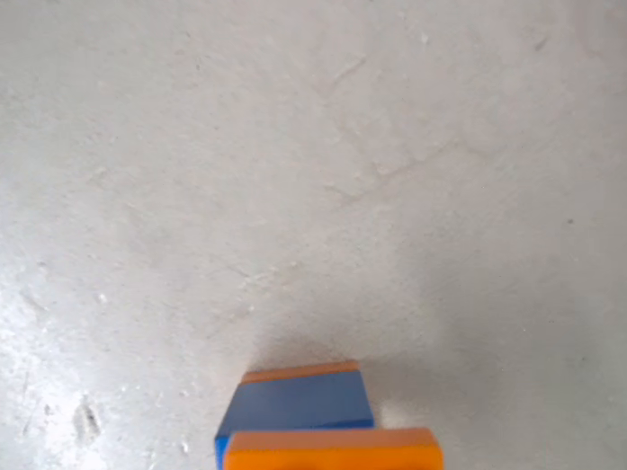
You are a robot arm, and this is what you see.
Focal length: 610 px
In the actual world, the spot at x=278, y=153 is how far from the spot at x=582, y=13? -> 3.4 in
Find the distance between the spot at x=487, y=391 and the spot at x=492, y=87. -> 3.0 in
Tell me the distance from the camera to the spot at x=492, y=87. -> 6.4 in
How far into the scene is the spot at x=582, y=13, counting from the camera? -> 6.4 in
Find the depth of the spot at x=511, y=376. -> 6.5 in
